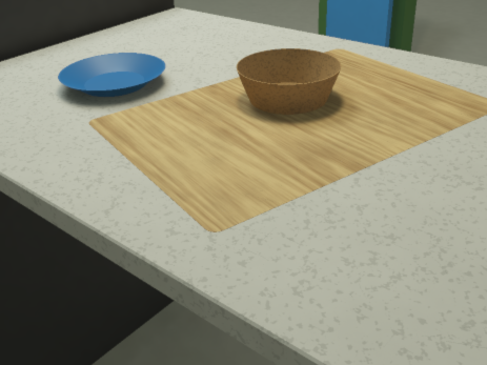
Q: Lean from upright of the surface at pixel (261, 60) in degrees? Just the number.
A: 18
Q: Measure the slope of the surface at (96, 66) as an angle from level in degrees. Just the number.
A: 31
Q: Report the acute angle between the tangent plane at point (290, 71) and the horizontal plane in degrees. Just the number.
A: 69
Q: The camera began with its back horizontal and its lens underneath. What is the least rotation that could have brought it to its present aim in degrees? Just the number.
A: 58
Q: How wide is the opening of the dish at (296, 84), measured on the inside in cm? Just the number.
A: 14
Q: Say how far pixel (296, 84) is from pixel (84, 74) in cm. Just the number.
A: 35
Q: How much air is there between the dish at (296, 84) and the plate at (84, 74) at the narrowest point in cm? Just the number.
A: 12
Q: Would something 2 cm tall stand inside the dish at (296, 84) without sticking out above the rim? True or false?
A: true
